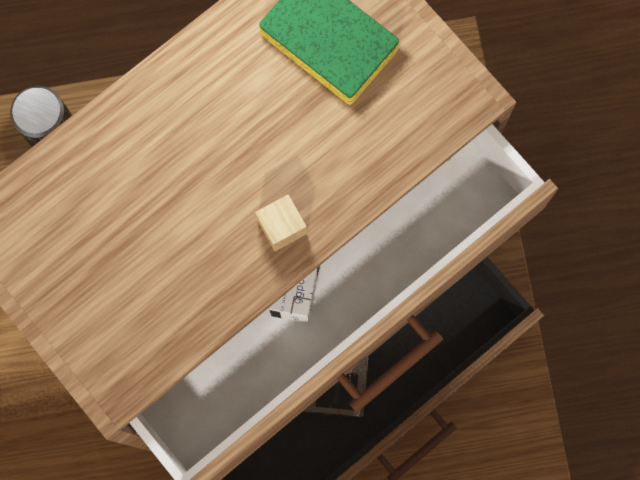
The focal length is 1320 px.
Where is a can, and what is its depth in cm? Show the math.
Location: (38, 113)
Edges: (16, 127), (57, 95)
Size in the image = sqrt((57 - 16)^2 + (127 - 95)^2) = 52 px
True size ≈ 6.3 cm
Distance = focal length * true size / size in the image = 1320 * 6.3 / 52 = 159.9 cm
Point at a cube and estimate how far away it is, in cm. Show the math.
Location: (281, 222)
Edges: (271, 203), (291, 241)
Size in the image = sqrt((291 - 271)^2 + (241 - 203)^2) = 43 px
True size ≈ 3.7 cm
Distance = focal length * true size / size in the image = 1320 * 3.7 / 43 = 113.6 cm
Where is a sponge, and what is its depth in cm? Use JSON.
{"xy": [331, 42], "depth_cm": 117.8}
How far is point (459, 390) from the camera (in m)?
1.67
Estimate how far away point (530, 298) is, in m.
1.69
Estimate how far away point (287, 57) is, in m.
1.20
